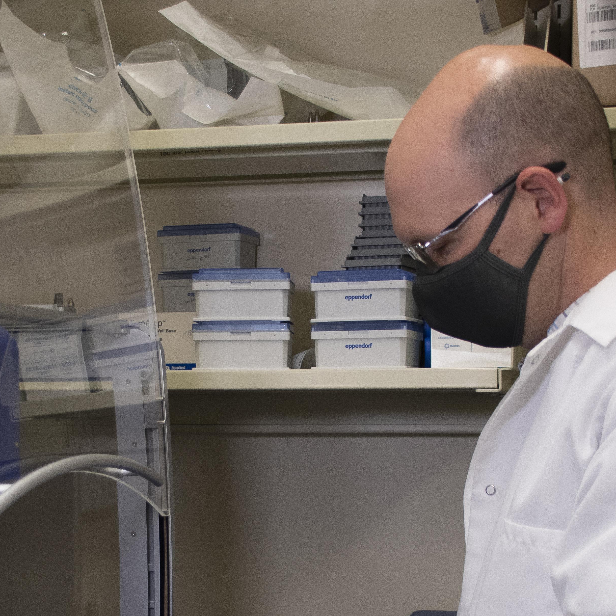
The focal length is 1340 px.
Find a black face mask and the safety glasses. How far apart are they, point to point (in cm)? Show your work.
Black face mask: at (479, 294), depth ≈ 133.9 cm
Safety glasses: at (458, 222), depth ≈ 131.5 cm
Offset across the image ≈ 7.1 cm
Depth offset = 133.9 − 131.5 = 2.4 cm
Distance = √(offset across the image² + depth offset²) = √(7.1² + 2.4²) = 7.5 cm
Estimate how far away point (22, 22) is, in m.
1.53
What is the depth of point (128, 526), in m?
1.51
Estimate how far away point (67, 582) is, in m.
1.47
